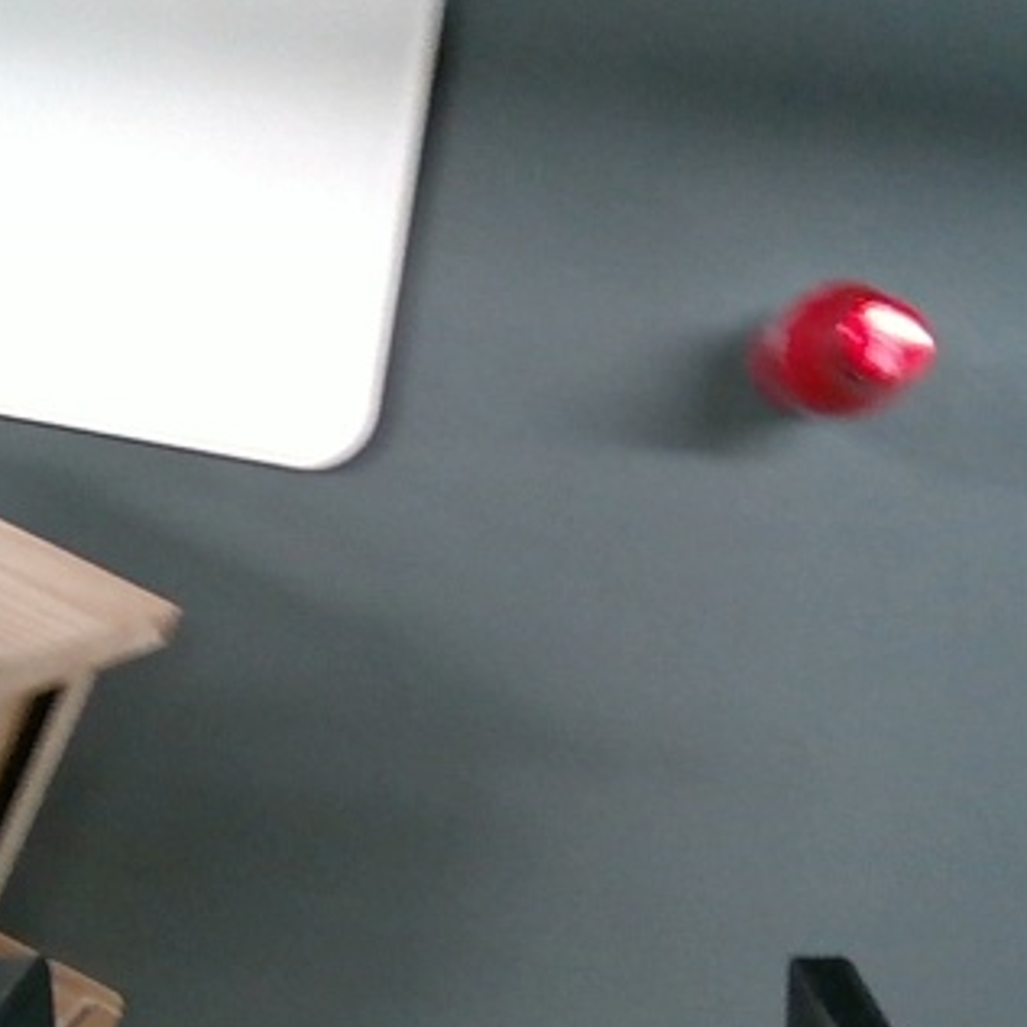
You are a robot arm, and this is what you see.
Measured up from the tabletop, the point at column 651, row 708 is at 0.000 metres.
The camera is 0.601 metres above the tabletop.
